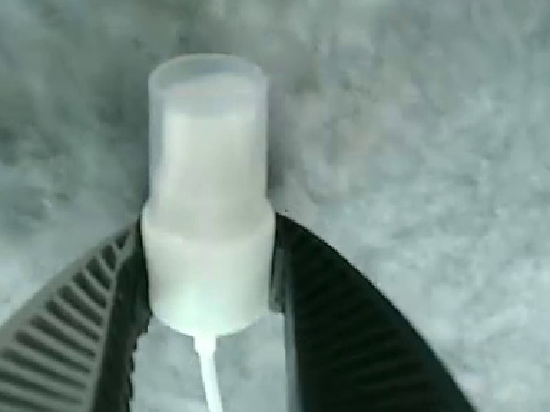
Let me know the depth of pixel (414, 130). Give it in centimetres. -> About 12.5 centimetres.
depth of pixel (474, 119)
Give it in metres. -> About 0.126 metres.
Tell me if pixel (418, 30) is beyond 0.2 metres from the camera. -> No.
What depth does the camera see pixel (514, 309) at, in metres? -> About 0.159 metres.
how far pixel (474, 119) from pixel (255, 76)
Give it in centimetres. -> About 4.6 centimetres.
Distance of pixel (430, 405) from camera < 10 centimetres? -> Yes.
